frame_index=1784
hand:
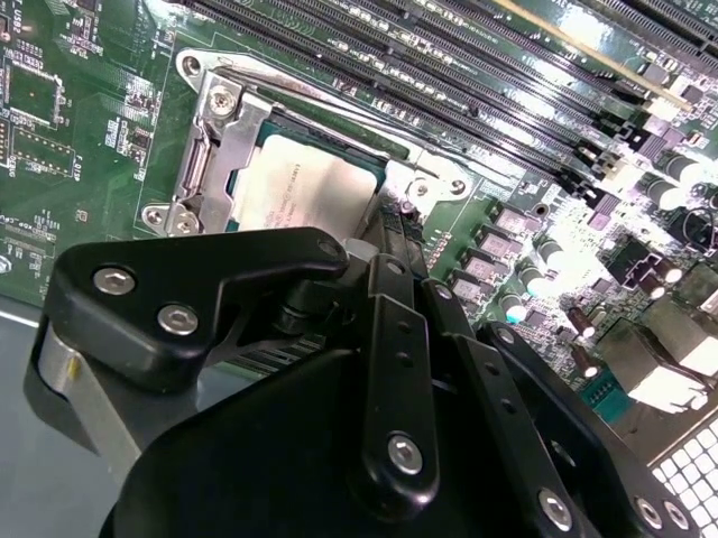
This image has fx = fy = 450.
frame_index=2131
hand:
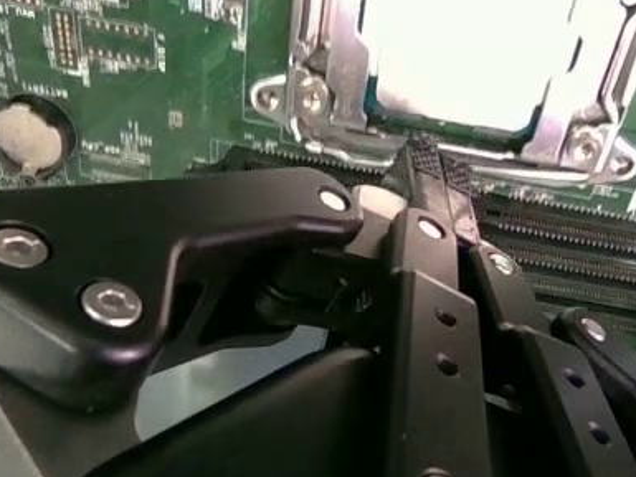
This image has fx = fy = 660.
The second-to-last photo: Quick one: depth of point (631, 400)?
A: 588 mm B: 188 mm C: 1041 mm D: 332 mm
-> B
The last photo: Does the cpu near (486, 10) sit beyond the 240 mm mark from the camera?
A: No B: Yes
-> A
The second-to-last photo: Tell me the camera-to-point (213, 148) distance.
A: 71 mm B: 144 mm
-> B
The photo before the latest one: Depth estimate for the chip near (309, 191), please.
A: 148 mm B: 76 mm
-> A
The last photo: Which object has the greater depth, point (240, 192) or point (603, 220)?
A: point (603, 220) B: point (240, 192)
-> A
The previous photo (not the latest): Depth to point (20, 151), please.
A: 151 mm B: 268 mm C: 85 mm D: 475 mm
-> A
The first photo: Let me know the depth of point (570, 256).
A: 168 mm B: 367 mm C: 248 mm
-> A
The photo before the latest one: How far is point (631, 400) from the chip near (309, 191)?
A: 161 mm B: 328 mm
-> A
